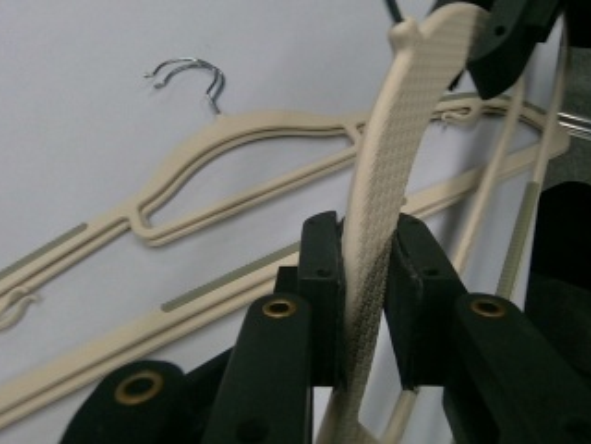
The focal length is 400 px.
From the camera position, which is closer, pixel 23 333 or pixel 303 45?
pixel 23 333

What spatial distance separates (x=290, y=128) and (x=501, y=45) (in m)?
0.185

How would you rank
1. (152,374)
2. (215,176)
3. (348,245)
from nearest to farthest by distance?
1. (152,374)
2. (348,245)
3. (215,176)

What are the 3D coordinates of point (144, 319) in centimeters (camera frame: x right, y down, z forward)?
(-7.6, 5.0, 20.9)

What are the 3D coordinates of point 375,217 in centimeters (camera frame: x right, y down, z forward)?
(1.8, -0.1, 9.0)

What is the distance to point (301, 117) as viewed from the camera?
0.281 metres

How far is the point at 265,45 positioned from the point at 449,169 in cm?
18.9

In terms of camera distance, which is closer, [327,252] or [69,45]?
[327,252]

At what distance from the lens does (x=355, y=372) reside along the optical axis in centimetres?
9.2

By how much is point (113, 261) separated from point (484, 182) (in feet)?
0.760

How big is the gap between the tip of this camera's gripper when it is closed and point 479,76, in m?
0.062

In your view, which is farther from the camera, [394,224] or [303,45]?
[303,45]

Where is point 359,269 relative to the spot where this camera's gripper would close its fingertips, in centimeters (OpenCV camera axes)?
(-0.2, 0.3, -2.4)

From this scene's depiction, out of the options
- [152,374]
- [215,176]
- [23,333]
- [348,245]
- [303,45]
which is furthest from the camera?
[303,45]

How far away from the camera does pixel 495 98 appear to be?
0.284 m

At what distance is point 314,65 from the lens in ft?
1.056

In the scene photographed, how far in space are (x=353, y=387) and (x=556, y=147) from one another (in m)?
0.256

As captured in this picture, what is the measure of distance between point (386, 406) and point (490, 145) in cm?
18.6

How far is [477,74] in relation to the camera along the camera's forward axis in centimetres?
11.2

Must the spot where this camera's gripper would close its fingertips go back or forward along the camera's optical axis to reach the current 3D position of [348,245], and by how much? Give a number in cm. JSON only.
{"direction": "back", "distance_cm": 2.4}

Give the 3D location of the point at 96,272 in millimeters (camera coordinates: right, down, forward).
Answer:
(-112, 29, 234)

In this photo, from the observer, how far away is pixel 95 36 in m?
0.354

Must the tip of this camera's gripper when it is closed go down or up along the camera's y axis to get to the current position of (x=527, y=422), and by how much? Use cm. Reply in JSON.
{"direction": "down", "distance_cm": 1.7}

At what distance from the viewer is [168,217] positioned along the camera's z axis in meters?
0.252

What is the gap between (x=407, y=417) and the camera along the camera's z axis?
18.5 centimetres

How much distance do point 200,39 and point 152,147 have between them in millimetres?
123

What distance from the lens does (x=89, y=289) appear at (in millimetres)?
229
